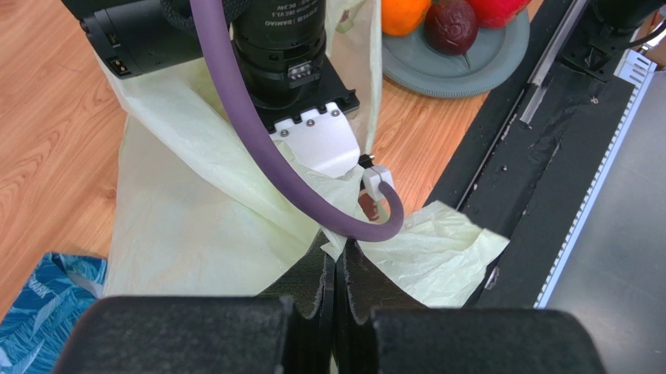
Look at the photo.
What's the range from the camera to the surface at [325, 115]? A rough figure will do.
25 cm.
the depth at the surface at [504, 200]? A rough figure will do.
40 cm.
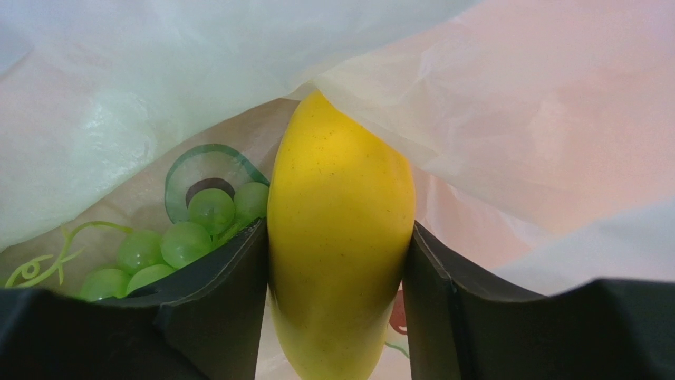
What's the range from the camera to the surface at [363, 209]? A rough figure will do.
11 cm.
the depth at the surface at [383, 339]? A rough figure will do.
14 cm.
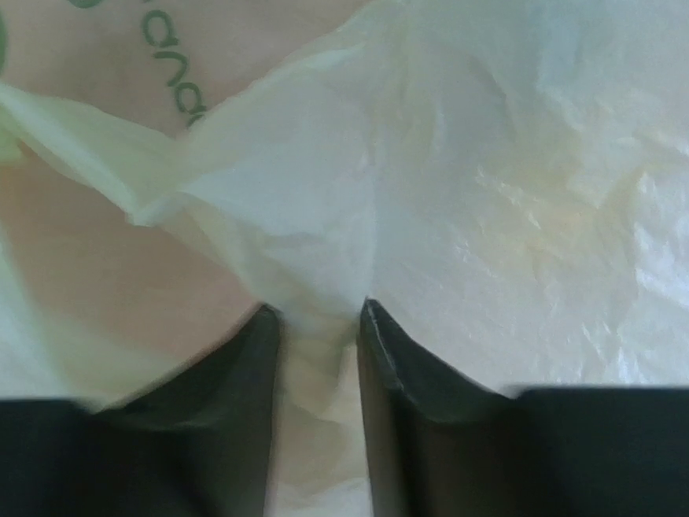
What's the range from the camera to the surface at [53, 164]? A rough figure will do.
14 cm.
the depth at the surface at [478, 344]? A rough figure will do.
20 cm.
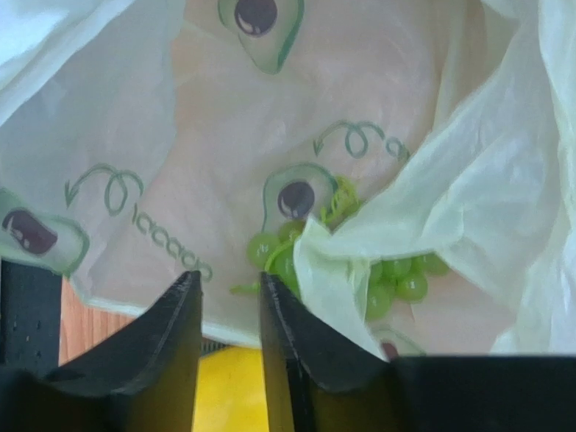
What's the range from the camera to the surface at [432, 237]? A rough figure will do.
21 cm.
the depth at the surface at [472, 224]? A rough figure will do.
21 cm.
